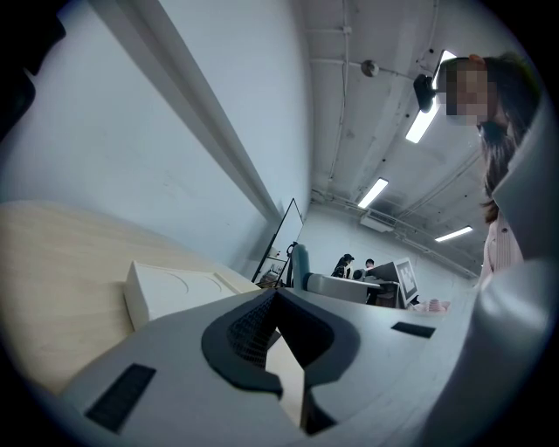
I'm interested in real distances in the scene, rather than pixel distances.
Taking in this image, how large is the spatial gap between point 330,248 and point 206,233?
3627mm

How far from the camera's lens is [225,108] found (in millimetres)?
553

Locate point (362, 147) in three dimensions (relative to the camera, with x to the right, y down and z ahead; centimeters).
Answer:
(159.7, -138.5, 207.4)

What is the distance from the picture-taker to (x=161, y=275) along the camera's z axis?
7.89 inches

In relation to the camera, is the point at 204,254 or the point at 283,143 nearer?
the point at 204,254

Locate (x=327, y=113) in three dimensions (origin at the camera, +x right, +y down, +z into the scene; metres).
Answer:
(0.787, -1.704, 1.709)

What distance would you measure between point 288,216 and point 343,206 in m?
2.827

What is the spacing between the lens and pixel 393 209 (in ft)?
10.394

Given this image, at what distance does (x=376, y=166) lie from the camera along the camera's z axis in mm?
2268

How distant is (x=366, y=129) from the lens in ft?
5.670

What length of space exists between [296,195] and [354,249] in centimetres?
266.8

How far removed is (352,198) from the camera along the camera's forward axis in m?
3.438

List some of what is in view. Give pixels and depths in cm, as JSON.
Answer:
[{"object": "lid", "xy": [174, 292], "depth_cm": 18.2}]

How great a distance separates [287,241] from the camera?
214.6 centimetres

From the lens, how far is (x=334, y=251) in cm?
374.0

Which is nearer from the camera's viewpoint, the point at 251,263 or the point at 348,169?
the point at 251,263

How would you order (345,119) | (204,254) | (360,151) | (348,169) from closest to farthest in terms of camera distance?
1. (204,254)
2. (345,119)
3. (360,151)
4. (348,169)

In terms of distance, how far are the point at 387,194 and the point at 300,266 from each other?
3925mm
